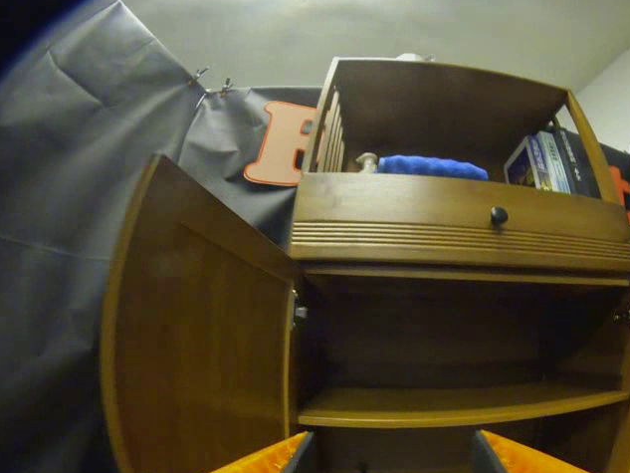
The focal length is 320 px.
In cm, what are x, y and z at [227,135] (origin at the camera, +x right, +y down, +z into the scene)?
(-28.1, -35.2, 91.6)

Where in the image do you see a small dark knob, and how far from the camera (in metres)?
(498,214), 0.341 metres

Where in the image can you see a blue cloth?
(431,167)

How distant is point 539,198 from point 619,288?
209mm

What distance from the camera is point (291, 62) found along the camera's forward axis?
159.9 centimetres

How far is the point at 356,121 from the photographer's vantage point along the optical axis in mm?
729

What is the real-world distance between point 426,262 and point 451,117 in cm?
49.9

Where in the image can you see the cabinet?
[461,225]

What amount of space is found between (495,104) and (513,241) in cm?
46.1

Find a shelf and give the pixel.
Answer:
(456, 403)

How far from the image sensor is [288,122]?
0.890m

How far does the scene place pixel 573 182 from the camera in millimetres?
463

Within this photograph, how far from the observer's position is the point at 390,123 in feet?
2.343

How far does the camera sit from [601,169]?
1.275 feet

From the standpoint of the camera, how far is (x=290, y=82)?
1712mm

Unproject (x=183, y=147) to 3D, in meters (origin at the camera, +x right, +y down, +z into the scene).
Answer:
(-0.437, -0.334, 0.942)

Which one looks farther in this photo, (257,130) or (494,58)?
(494,58)

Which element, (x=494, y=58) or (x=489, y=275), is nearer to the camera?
(x=489, y=275)

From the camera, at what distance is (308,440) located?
125 mm

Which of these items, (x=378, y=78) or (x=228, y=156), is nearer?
(x=378, y=78)

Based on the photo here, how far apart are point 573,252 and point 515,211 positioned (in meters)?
0.101
